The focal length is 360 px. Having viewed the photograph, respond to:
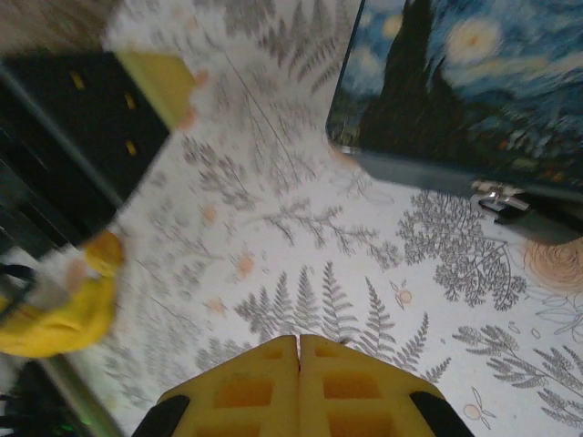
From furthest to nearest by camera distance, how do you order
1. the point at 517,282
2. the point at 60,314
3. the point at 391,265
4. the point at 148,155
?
the point at 60,314 > the point at 391,265 > the point at 517,282 > the point at 148,155

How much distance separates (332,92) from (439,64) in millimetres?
118

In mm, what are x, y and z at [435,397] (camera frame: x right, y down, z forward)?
(25, 32, 62)

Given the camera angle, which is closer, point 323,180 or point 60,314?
point 323,180

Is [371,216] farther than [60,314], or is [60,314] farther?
[60,314]

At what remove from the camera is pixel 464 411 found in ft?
0.68

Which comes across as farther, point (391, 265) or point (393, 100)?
point (391, 265)

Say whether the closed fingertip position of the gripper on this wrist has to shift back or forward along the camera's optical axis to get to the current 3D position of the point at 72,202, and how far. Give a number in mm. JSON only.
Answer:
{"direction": "forward", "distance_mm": 35}

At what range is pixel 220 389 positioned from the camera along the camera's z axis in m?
0.07

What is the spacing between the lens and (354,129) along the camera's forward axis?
7.18 inches

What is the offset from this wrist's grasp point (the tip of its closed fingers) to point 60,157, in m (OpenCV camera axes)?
(-0.082, -0.056, 0.029)

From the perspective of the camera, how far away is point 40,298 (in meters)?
0.40

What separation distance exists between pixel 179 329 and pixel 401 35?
0.28 m

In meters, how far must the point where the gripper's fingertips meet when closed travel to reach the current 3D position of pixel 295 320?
0.17

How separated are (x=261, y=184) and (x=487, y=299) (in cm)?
18.1

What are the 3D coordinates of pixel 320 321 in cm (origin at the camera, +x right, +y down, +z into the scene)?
(1.9, 7.4, 25.3)

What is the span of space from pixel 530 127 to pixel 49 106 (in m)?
0.18

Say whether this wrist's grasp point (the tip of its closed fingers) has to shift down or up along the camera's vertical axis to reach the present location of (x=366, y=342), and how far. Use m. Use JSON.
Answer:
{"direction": "down", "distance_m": 0.048}

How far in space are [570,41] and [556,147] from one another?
0.04 metres

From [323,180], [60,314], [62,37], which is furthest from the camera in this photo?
[62,37]

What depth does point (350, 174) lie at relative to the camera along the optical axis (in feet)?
0.85

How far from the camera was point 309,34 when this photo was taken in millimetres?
294

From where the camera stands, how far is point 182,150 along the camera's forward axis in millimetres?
339

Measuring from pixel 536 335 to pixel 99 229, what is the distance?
0.23 metres

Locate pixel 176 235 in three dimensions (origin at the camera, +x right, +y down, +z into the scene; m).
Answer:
(-0.108, 0.016, 0.326)

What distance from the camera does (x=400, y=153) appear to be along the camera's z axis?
0.17m

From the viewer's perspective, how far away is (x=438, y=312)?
0.22 meters
